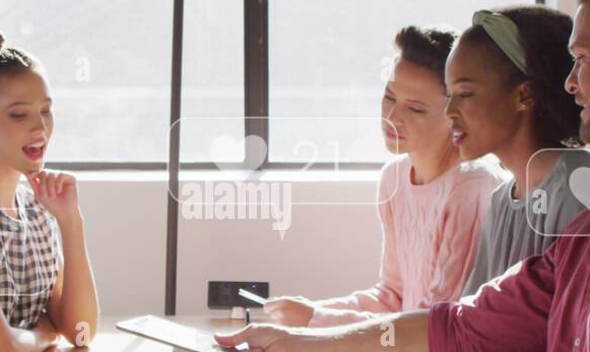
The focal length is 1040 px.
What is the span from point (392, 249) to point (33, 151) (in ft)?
3.03

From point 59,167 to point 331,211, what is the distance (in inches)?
38.0

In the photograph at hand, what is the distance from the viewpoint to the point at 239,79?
361 cm

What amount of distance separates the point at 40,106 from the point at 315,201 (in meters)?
1.26

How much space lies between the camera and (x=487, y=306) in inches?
72.3

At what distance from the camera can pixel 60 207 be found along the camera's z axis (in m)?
2.35

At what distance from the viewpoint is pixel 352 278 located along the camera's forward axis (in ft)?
10.9

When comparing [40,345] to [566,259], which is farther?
[40,345]

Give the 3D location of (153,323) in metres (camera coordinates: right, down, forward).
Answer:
(-0.30, 0.31, 2.15)

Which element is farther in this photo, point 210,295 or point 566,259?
point 210,295

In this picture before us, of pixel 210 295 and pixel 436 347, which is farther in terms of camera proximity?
pixel 210 295

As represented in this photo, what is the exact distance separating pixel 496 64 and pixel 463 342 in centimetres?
56

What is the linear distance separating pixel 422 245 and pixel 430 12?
1.35 metres

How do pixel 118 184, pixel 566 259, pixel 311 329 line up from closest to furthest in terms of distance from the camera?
pixel 566 259, pixel 311 329, pixel 118 184

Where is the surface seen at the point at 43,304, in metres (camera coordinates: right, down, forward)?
(-0.57, 0.29, 2.33)

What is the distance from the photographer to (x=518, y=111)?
6.74 feet

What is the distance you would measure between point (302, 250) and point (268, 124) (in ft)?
1.72

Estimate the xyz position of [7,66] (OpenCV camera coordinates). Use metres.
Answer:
(-0.62, -0.24, 2.26)

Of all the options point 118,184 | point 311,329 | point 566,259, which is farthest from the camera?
point 118,184

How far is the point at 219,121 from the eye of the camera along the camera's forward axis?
3583 mm

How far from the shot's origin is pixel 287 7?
3.61m

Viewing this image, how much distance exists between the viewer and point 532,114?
6.70 ft

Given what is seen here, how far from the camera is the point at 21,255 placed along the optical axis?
7.44 ft
